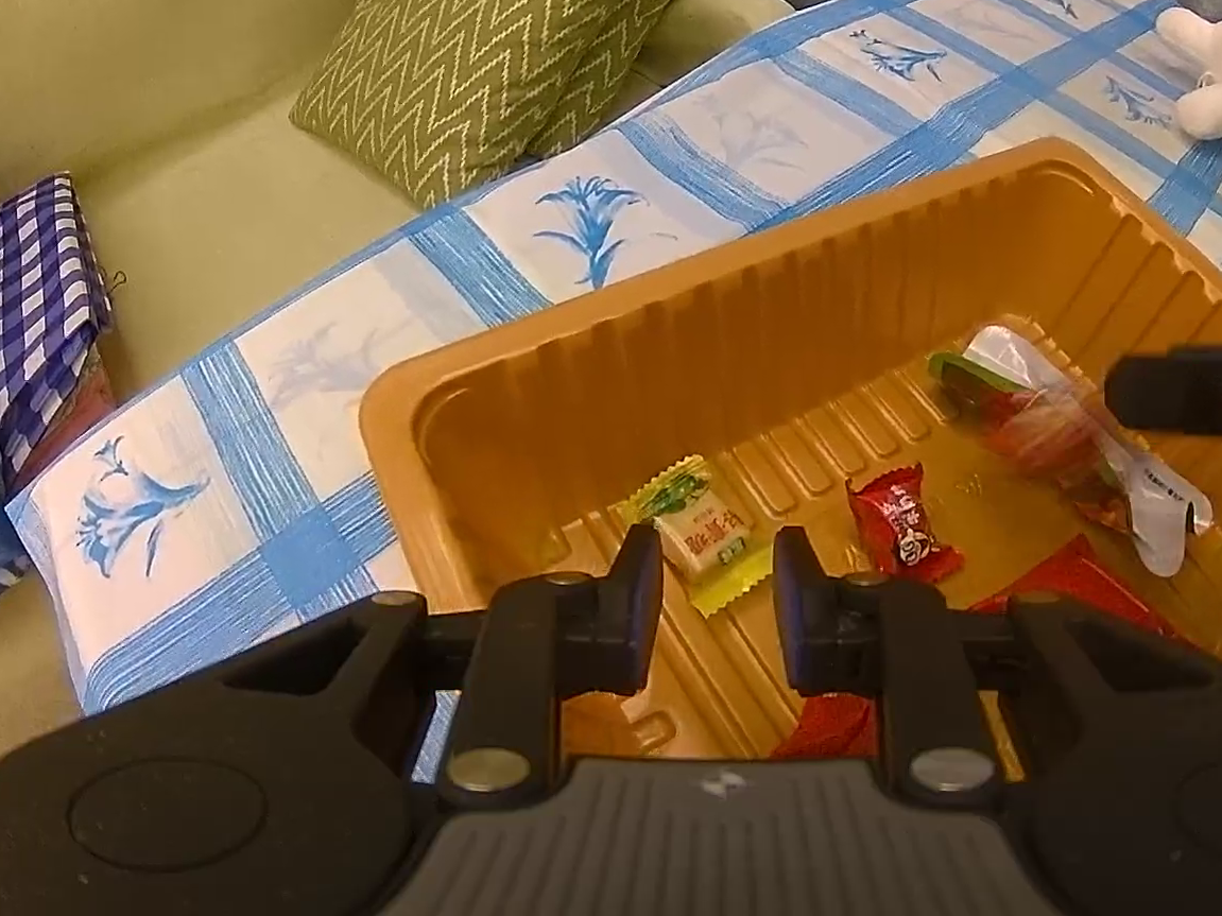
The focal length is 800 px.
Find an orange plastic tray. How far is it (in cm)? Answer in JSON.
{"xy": [774, 356], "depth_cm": 25.4}
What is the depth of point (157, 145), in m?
0.83
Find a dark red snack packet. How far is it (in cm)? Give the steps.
Pixel: (887, 510)
Edge pixels: (862, 545), (926, 516)
Apparent size = √((926 - 862)² + (545 - 516)²) = 70 px
Real size ≈ 2.1 cm
Depth = focal length × real size / apparent size = 800 × 2.1 / 70 = 24.0 cm
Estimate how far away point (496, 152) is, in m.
0.79
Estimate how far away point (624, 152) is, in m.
0.36
